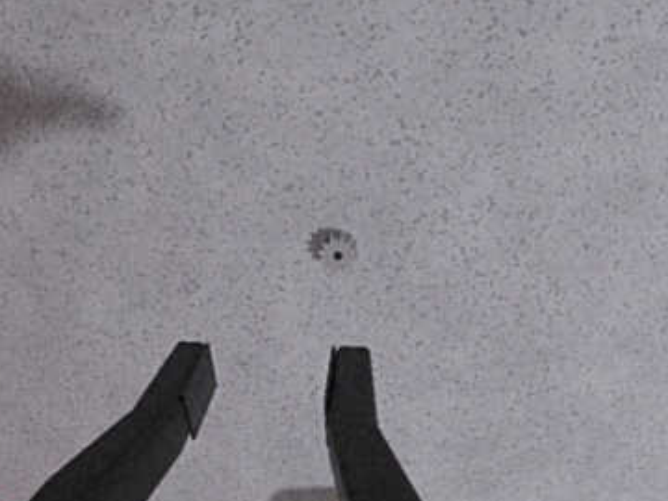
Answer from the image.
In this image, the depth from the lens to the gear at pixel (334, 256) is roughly 32.5cm.
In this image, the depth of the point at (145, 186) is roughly 32.2cm.
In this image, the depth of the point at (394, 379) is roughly 37.2cm.
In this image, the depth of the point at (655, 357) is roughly 35.6cm.
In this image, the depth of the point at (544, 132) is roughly 29.5cm.
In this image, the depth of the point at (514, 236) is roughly 32.3cm.
